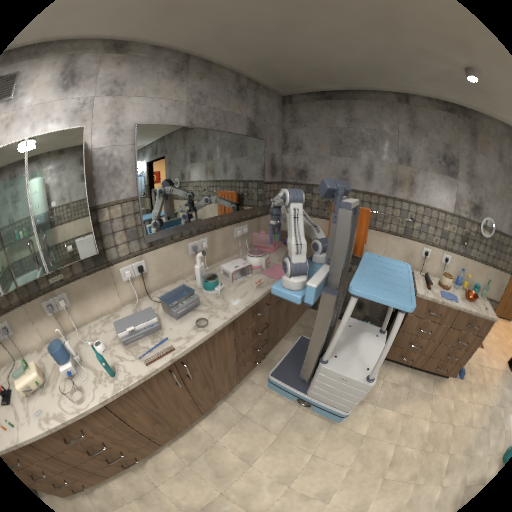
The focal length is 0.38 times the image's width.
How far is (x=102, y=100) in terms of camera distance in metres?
0.549

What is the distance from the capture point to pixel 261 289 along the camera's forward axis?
123.6 cm

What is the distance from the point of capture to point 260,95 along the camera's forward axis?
140.4cm

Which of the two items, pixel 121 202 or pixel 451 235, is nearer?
pixel 121 202

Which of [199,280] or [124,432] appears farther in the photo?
[199,280]

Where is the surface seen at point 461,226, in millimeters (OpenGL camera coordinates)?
(1794, 258, -1018)

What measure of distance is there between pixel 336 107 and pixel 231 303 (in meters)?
1.939

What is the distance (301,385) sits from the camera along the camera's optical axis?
118.1 centimetres

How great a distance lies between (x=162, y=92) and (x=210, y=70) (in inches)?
18.23

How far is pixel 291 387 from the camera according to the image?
3.846 ft

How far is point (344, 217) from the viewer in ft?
2.548

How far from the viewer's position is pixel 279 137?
5.935ft

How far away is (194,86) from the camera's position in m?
0.923

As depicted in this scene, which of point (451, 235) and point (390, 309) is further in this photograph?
point (451, 235)

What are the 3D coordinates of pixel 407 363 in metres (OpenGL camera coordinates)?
(1.439, -1.021, -1.268)

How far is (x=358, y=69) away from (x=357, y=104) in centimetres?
44.1

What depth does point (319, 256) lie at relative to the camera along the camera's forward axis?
46.13 inches

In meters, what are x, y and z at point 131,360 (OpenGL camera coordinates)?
(-0.552, -0.463, -0.660)

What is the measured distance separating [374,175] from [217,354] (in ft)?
6.108

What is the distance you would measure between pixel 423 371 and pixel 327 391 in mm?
1305

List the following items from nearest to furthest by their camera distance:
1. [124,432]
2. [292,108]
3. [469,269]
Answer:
1. [124,432]
2. [469,269]
3. [292,108]

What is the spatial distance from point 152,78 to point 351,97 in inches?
65.24

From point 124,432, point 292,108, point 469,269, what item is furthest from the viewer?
point 292,108
